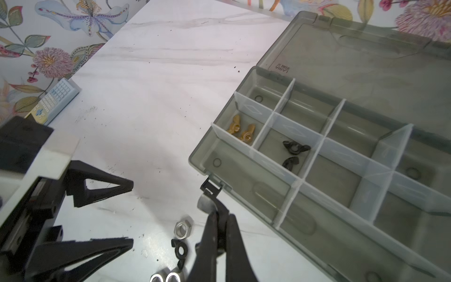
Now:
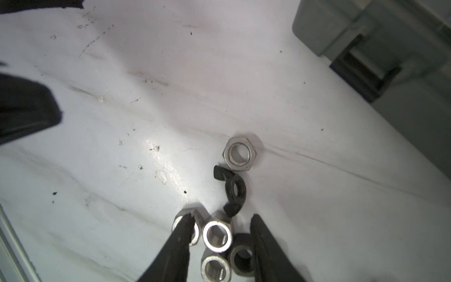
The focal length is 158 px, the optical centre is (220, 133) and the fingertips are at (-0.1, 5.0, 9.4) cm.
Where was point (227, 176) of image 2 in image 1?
[176, 244]
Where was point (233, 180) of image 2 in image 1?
[178, 244]
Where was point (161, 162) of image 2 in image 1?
[144, 244]
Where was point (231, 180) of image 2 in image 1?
[176, 245]
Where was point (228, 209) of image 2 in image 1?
[178, 264]
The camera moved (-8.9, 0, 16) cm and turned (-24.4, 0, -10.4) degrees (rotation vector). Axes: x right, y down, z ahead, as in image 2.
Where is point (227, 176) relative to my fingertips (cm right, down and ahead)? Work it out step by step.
Match in image 1: (176, 244)
Lens distortion: small
Corrected for the turn = (176, 244) rotated by (24.4, 0, 10.4) degrees = (172, 155)
Disparity in x = 172 - 227 = -55 px
Pixels from centre = 172 - 220 = -48 px
Depth = (focal length × move right - pixels from centre × move ahead) / disparity = (158 × (-8.9) - (-48) × 16) / (-55) = (-1406.2 - (-768)) / (-55) = -638.2 / (-55) = 11.6 cm
Right of the camera ≈ 0.6 cm
Down from the camera ≈ 3.0 cm
Offset = (right, down, depth) - fingertips = (0.6, 3.0, 11.6) - (-0.1, 5.0, 9.4) = (0.7, -2.0, 2.2) cm
Is that point where the fingertips would close? no
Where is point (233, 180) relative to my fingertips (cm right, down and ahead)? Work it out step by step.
Match in image 1: (178, 244)
Lens distortion: small
Corrected for the turn = (178, 244) rotated by (24.4, 0, 10.4) degrees = (174, 156)
Disparity in x = 174 - 233 = -59 px
Pixels from centre = 174 - 220 = -46 px
Depth = (focal length × move right - pixels from centre × move ahead) / disparity = (158 × (-8.9) - (-46) × 16) / (-59) = (-1406.2 - (-736)) / (-59) = -670.2 / (-59) = 11.4 cm
Right of the camera ≈ 1.0 cm
Down from the camera ≈ 3.2 cm
Offset = (right, down, depth) - fingertips = (1.0, 3.2, 11.4) - (-0.1, 5.0, 9.4) = (1.1, -1.8, 2.0) cm
Is that point where the fingertips would close? no
